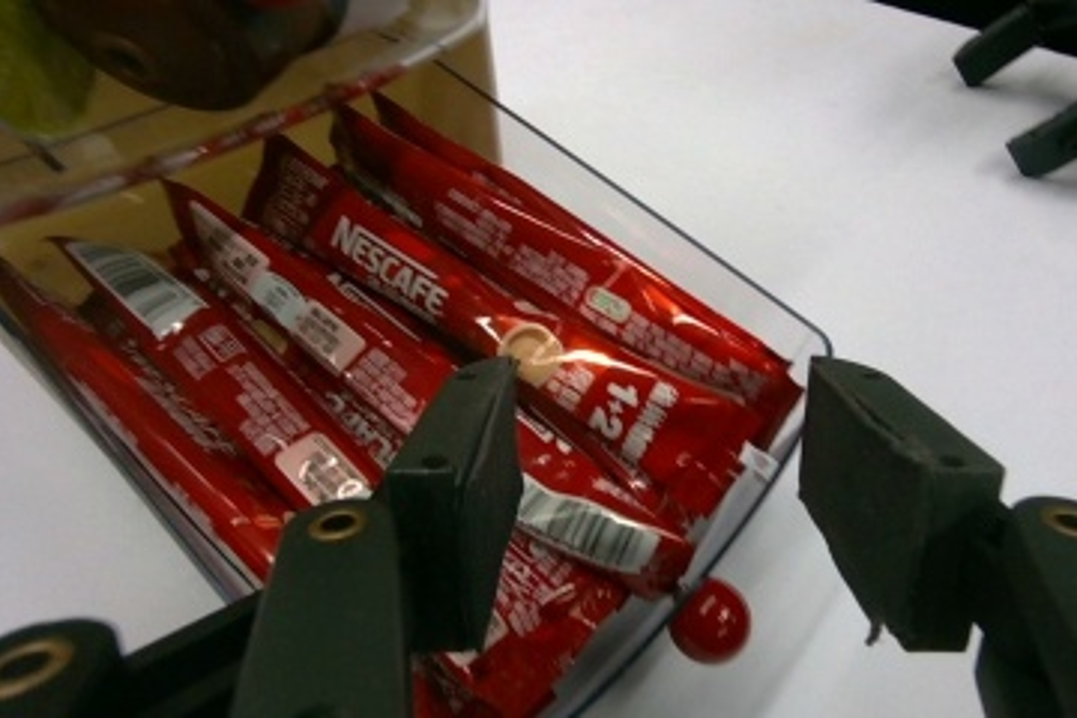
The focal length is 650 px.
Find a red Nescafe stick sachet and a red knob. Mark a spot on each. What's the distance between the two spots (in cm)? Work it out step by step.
Red Nescafe stick sachet: at (309, 459), depth ≈ 12.8 cm
Red knob: at (710, 626), depth ≈ 13.1 cm
Gap across the image ≈ 8.7 cm
Depth gap = 13.1 - 12.8 = 0.3 cm
Straight-line distance = sqrt(gap across the image^2 + depth gap^2) = sqrt(8.7^2 + 0.3^2) = 8.7 cm
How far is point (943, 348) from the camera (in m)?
0.233
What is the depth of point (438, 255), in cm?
15.8
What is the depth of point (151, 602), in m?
0.170
